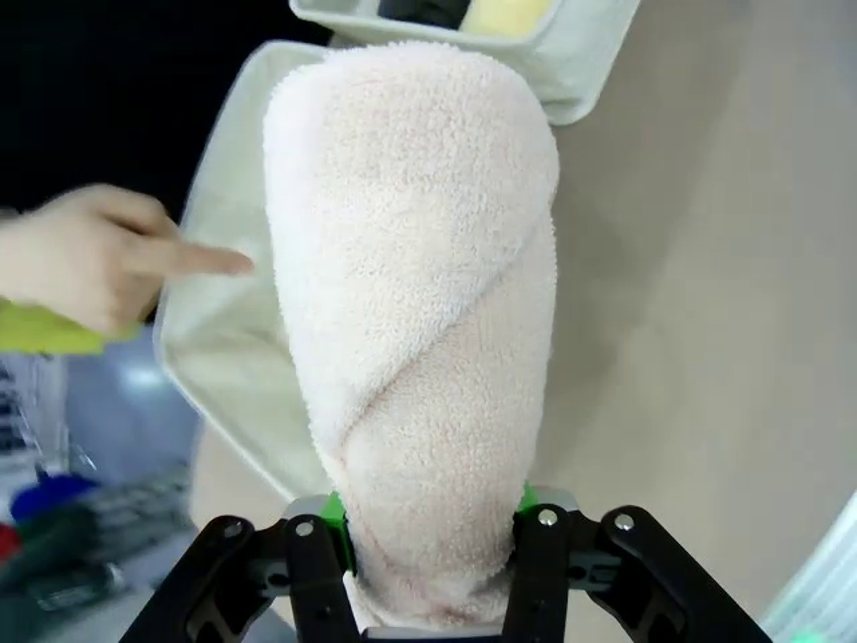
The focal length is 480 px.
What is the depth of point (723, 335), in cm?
28.3
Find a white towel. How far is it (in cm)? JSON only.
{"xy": [411, 164], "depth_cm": 8.2}
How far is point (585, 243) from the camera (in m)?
0.326
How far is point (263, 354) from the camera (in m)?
0.437
